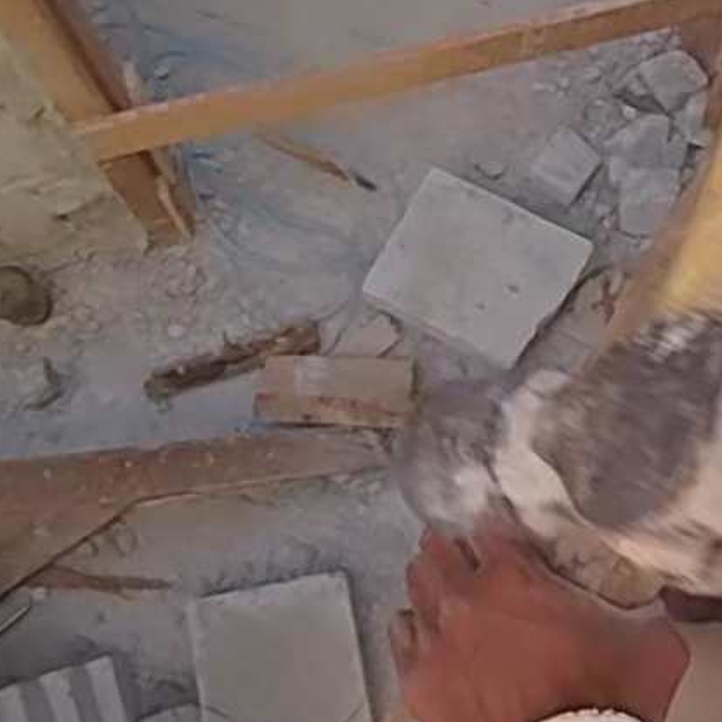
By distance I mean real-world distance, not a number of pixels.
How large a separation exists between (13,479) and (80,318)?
15.89 inches

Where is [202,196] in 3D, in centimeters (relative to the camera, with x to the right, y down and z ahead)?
(-22.5, -23.3, 145.6)

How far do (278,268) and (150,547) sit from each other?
41.7 centimetres

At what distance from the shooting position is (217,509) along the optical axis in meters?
1.365

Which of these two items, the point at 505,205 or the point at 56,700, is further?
the point at 505,205

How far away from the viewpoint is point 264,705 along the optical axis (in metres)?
1.230

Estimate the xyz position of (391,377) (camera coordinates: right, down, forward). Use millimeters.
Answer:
(40, 21, 1324)

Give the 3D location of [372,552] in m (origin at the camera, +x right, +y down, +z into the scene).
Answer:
(0.015, 0.253, 1.366)

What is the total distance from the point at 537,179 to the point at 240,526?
2.051 feet

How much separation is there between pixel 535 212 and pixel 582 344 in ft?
0.642

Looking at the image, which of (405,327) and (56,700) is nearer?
(56,700)

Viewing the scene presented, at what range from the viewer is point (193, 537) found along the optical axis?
136.6 cm

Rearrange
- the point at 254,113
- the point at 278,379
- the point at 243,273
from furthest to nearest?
1. the point at 243,273
2. the point at 278,379
3. the point at 254,113

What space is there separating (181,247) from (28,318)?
23.4 cm

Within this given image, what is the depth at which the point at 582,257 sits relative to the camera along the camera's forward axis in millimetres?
1347

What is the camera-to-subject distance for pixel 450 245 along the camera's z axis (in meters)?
1.349

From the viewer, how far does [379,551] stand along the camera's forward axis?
1.359 m

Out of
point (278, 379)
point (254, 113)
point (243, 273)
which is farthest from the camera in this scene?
point (243, 273)

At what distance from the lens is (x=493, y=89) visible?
4.846ft

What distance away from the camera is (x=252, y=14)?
1.648 metres

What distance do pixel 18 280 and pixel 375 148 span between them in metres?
0.530

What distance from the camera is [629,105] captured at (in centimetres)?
145.2
